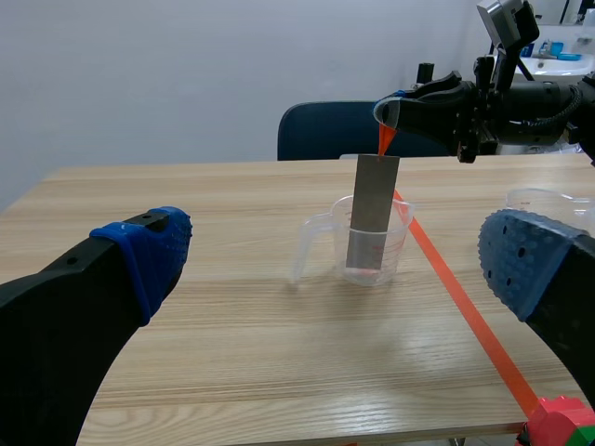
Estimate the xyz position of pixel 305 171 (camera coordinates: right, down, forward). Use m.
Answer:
(0.010, -0.117, 0.739)

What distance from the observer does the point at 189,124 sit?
1.13m

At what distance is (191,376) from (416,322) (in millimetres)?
233

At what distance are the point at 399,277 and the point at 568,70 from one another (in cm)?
230.5

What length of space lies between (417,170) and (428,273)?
13.47 inches

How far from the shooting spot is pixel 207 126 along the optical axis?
1177mm

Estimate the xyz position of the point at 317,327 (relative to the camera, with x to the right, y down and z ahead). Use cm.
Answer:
(1.8, 10.3, 38.5)

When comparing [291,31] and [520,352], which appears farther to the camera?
[291,31]

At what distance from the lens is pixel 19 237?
20.73 inches

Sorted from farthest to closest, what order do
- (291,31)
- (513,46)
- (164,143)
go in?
(291,31) > (164,143) > (513,46)

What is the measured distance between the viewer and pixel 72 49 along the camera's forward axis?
0.87m

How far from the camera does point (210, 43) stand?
42.38 inches

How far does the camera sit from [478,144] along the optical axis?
0.33 metres

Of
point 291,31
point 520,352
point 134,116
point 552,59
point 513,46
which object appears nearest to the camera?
point 513,46

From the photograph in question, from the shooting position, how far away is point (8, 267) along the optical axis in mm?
467

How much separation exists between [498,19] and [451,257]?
295 mm

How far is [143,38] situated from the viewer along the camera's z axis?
0.96 metres

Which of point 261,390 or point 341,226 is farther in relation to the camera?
point 341,226

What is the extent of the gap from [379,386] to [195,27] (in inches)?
42.15

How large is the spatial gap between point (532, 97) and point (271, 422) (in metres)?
0.35

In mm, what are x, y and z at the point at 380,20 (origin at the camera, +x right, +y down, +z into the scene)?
(316, -824, 1429)

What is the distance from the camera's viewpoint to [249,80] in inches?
47.46

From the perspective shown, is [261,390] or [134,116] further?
[134,116]
